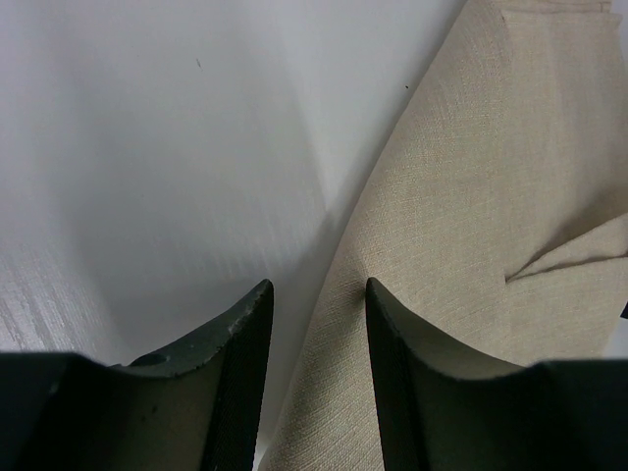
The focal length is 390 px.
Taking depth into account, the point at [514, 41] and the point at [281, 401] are 23 cm apart.
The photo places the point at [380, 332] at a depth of 11 cm.
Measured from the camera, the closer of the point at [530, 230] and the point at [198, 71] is the point at [198, 71].
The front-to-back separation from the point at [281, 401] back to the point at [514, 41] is 6 cm.
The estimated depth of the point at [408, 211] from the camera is 17 cm.
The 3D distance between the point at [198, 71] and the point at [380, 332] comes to 11 cm.
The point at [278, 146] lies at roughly 15 cm from the camera.
